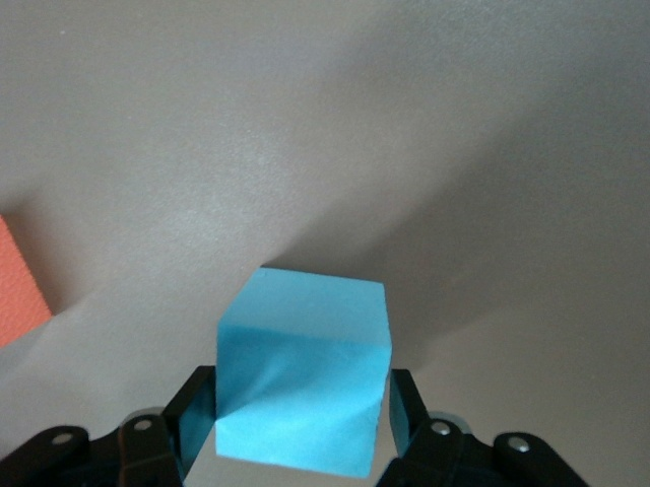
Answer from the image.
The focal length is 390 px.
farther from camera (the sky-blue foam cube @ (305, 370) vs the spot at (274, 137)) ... The spot at (274, 137)
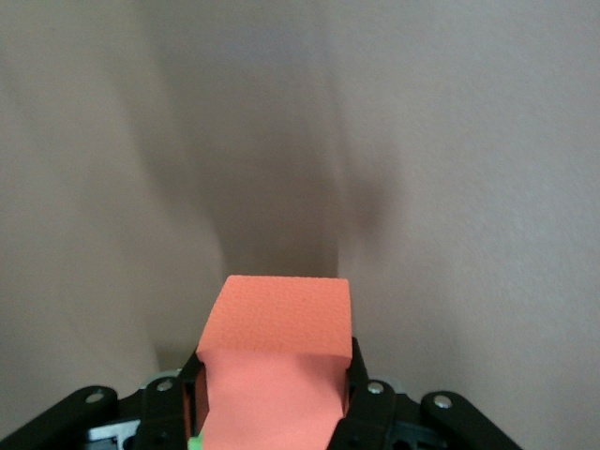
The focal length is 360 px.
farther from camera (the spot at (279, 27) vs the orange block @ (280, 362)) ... The spot at (279, 27)
